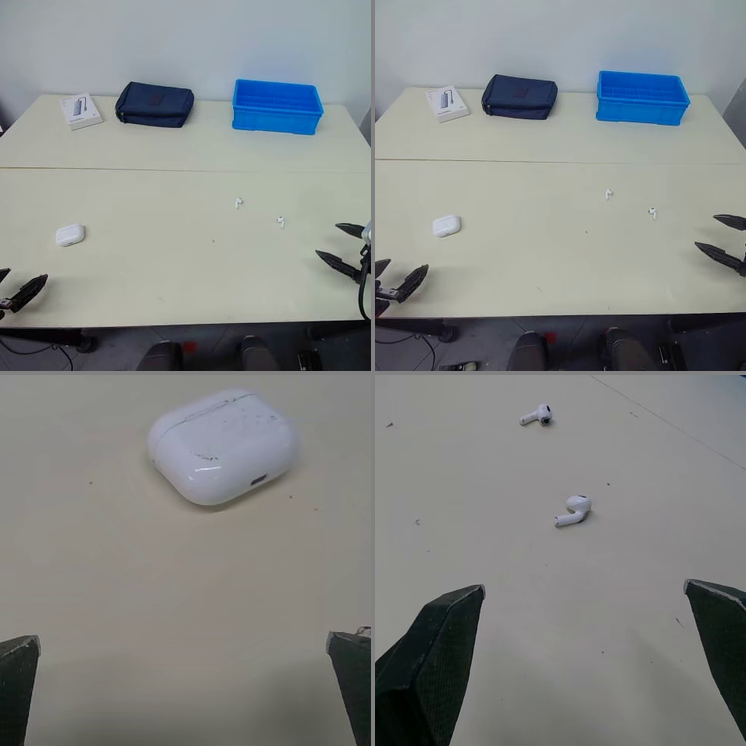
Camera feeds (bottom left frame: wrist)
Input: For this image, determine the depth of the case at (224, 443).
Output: Somewhere near 15.1 centimeters.
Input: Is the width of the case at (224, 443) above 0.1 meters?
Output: No
